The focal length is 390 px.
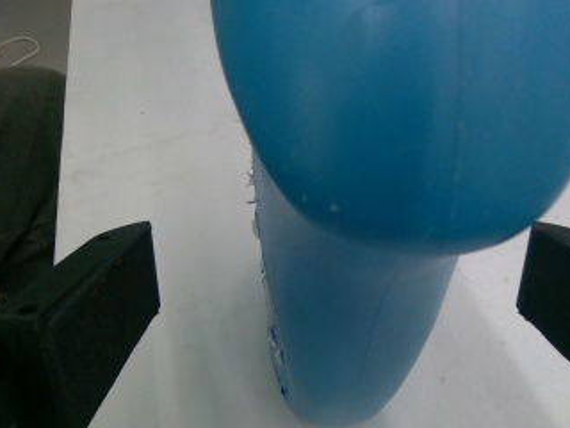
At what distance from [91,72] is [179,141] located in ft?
0.385

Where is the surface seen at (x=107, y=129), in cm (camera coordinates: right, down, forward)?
(-12.2, -5.9, 27.2)

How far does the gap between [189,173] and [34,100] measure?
24.4cm

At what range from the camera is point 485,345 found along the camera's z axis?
17.5cm

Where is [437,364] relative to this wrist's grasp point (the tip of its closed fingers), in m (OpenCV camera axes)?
(0.055, 0.061, 0.058)

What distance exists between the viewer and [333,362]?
3.75 inches

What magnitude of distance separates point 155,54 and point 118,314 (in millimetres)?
299

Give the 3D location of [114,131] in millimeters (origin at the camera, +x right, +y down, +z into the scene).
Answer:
(-116, -57, 270)

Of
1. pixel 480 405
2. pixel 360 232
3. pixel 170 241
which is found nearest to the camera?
pixel 360 232

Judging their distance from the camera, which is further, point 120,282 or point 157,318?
point 157,318

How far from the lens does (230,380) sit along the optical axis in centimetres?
17.0

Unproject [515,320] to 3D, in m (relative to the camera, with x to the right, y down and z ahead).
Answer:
(0.111, 0.051, 0.181)

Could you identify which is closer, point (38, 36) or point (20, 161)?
point (20, 161)

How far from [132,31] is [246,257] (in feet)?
0.858

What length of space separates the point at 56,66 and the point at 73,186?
151.1 centimetres

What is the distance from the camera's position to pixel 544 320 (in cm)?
8.2

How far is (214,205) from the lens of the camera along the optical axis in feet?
0.749

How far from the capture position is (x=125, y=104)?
287 mm

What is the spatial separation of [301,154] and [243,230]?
177mm

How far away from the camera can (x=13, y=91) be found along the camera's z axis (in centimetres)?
37.4

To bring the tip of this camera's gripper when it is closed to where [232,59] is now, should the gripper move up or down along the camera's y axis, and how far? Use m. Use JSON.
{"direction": "up", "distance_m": 0.025}

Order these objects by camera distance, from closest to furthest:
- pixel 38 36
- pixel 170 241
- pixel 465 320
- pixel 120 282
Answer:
pixel 120 282 < pixel 465 320 < pixel 170 241 < pixel 38 36

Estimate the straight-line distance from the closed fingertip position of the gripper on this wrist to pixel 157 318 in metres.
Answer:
0.116

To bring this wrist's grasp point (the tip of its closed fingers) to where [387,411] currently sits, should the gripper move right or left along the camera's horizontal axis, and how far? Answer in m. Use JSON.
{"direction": "right", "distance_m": 0.030}

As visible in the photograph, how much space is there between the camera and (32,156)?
378 millimetres

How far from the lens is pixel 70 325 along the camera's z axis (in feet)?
0.212
